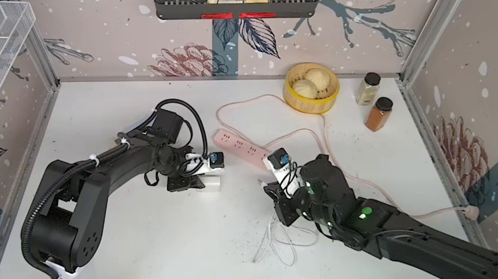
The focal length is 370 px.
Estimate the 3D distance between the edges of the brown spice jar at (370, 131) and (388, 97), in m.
0.110
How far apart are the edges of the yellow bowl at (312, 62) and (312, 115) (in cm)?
17.8
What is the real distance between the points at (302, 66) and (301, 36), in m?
0.095
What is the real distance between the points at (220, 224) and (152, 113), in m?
0.336
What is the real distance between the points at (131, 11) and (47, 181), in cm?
70.0
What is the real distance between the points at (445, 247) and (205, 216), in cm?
54.7
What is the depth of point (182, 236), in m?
0.892
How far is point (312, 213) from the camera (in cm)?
67.9
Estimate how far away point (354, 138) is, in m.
1.080
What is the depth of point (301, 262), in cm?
86.0
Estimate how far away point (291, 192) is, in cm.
72.2
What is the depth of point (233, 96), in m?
1.193
